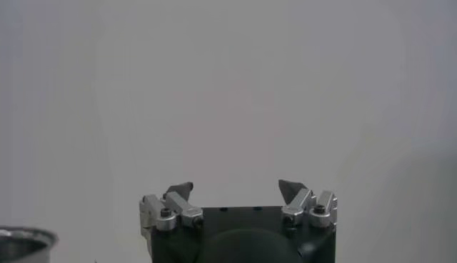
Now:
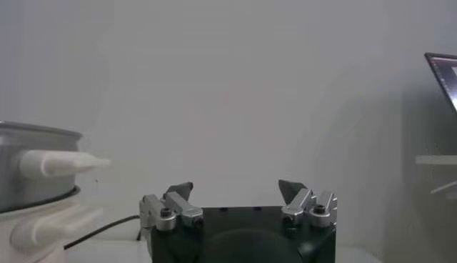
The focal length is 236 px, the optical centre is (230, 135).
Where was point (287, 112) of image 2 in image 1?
[326, 174]
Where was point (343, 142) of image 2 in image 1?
[404, 212]
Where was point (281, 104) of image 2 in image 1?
[318, 164]
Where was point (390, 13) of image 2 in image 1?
[444, 49]
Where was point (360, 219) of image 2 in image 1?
out of view
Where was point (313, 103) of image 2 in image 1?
[359, 162]
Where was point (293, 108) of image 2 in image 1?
[334, 168]
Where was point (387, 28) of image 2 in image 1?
[443, 66]
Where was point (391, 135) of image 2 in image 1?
out of view
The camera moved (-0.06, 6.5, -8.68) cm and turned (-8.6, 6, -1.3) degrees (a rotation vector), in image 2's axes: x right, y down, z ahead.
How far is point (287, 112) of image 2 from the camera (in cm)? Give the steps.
In image 1: (326, 174)
Lens distortion: small
With the camera's turn undone = (326, 174) rotated by (8.6, -6, 1.3) degrees = (297, 139)
Disparity in y = 139 − 112 = 27 px
Pixels from centre = 139 − 135 = 4 px
Depth = (focal length × move down − pixels from centre × move ahead) / disparity = (236 × 6.5 − 4 × (-8.68)) / 27 = (1534 − (-34.72)) / 27 = 1568.72 / 27 = 58.1 cm
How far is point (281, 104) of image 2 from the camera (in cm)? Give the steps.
In image 1: (318, 164)
Lens distortion: small
With the camera's turn undone = (318, 164) rotated by (8.6, -6, 1.3) degrees = (290, 130)
Disparity in y = 130 − 104 = 26 px
Pixels from centre = 130 − 135 = -5 px
Depth = (focal length × move down − pixels from centre × move ahead) / disparity = (236 × 6.5 − (-5) × (-8.68)) / 26 = (1534 − 43.4) / 26 = 1490.6 / 26 = 57.3 cm
